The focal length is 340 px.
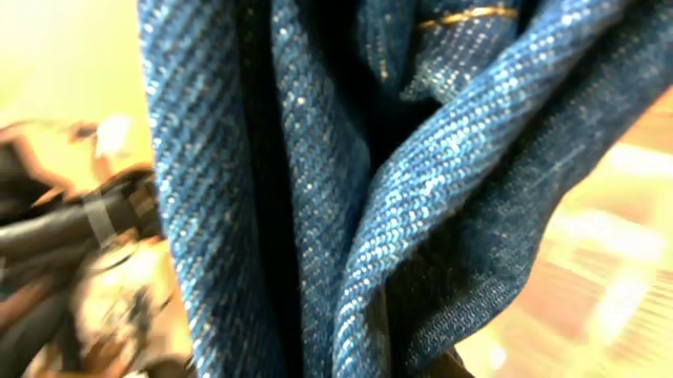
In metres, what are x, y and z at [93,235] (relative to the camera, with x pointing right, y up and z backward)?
(-0.252, -0.051, -0.354)

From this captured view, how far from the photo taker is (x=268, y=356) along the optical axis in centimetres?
6.6

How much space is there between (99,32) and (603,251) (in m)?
1.044

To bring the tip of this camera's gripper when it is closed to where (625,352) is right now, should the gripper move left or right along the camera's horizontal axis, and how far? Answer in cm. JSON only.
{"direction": "right", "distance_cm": 28.9}

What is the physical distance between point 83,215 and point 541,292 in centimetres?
51.2

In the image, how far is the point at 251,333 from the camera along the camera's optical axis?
6.5cm

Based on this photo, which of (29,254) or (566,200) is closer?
(29,254)

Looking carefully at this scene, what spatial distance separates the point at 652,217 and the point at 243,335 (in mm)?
480

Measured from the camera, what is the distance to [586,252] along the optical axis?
39.2cm

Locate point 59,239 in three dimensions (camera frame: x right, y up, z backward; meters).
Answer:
(-0.274, -0.052, -0.338)

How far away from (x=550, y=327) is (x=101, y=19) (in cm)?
103.8

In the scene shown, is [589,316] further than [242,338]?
Yes

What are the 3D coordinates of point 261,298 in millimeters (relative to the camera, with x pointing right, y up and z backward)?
(-14, -22, -68)

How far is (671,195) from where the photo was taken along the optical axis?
1.225ft

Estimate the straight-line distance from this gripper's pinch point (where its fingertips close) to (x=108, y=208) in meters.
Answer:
0.352

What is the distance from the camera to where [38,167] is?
1.061 feet

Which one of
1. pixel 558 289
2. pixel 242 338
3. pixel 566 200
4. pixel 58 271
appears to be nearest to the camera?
pixel 242 338

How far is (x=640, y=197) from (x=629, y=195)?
0.033 feet

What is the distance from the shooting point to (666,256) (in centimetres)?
35.0

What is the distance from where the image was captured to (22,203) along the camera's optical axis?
316 mm

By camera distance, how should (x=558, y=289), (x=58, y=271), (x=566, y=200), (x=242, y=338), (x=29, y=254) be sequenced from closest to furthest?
(x=242, y=338), (x=29, y=254), (x=58, y=271), (x=558, y=289), (x=566, y=200)

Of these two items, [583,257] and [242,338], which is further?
[583,257]

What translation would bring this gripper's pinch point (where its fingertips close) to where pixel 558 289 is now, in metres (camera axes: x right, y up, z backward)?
(0.261, -0.083, -0.296)

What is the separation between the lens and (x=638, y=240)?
36.8 centimetres

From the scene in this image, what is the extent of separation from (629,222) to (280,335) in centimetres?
46.0

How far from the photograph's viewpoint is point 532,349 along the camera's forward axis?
0.379 meters

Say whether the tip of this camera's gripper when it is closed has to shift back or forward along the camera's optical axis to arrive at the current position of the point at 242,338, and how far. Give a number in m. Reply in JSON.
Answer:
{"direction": "back", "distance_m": 0.034}
